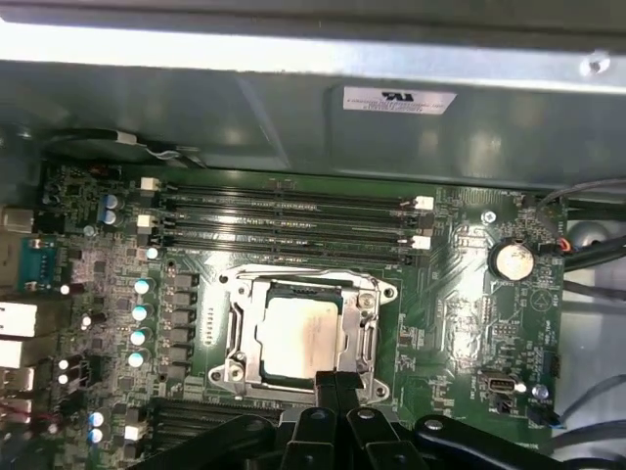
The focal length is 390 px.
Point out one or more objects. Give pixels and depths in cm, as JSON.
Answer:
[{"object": "cpu", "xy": [301, 335], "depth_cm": 21.5}, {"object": "motherboard", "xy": [460, 313], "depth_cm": 21.9}]

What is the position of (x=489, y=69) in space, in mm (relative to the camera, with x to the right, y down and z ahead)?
(33, -32, 72)

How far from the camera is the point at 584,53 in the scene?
7.0cm

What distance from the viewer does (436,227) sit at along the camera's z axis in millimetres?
220

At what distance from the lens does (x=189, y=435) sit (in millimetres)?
222

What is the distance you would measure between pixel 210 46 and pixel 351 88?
0.044 metres

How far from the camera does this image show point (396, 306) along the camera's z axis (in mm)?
221

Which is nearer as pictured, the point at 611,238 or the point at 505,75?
the point at 505,75

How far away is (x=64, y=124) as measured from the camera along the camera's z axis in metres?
0.166

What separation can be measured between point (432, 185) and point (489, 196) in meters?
0.033

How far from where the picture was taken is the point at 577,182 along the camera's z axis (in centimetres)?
19.0

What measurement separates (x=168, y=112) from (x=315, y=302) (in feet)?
0.398

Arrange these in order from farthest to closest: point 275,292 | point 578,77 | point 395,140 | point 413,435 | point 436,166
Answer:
point 275,292
point 436,166
point 395,140
point 413,435
point 578,77

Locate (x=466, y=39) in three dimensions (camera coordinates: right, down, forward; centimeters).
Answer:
(2.9, -3.7, 7.2)

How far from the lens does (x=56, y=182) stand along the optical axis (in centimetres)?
23.2

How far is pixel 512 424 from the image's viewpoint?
0.217 meters

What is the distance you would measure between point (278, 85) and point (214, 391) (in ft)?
0.593

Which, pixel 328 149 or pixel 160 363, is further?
pixel 160 363
